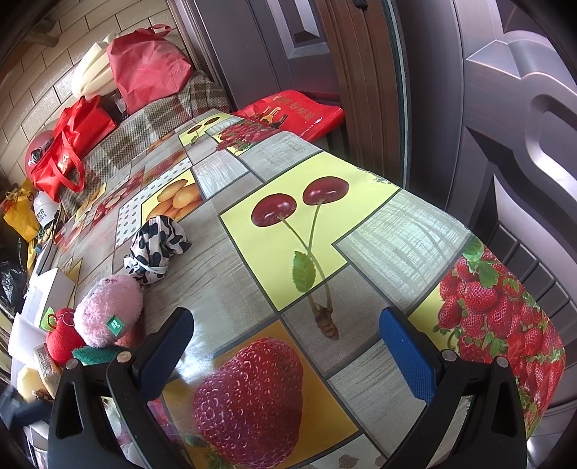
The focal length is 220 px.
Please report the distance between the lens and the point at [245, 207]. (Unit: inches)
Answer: 7.9 in from the camera.
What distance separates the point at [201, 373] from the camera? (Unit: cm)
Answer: It's about 11.5 cm away.
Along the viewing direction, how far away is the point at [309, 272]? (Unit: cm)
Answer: Looks like 13.8 cm.
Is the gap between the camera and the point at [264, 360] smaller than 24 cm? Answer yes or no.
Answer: Yes
